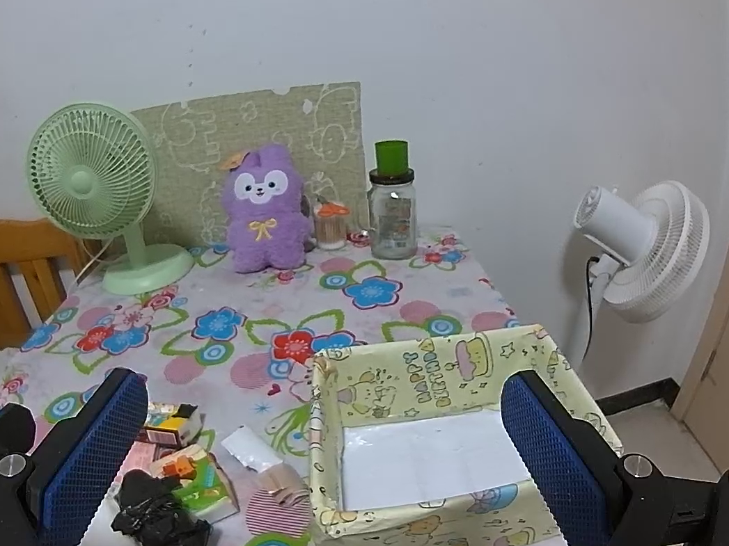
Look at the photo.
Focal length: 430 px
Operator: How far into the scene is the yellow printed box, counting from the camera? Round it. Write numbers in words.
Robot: thirty-one centimetres
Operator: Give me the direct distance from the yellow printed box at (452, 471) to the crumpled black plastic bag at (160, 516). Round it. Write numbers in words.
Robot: twenty-three centimetres
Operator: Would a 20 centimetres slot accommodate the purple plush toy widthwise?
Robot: yes
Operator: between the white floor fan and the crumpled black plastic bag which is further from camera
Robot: the white floor fan
